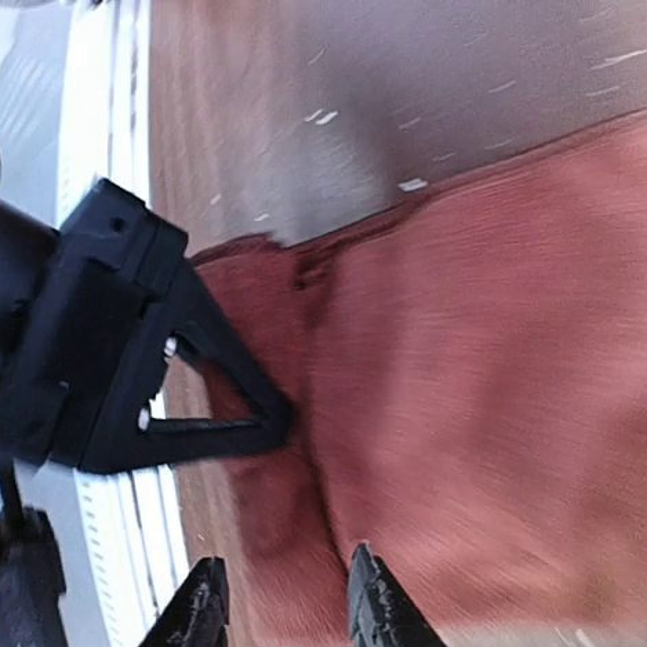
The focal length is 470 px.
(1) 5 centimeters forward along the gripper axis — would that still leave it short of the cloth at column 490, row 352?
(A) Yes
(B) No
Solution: (A)
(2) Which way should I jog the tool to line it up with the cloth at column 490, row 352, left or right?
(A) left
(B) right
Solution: (B)
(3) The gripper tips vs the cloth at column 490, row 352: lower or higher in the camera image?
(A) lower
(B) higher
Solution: (A)
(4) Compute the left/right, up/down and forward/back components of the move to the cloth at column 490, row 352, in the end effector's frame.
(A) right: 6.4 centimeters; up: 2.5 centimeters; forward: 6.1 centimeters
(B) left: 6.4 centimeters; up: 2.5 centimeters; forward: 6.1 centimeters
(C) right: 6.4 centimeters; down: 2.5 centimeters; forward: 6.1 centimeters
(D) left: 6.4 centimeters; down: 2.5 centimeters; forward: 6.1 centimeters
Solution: (A)
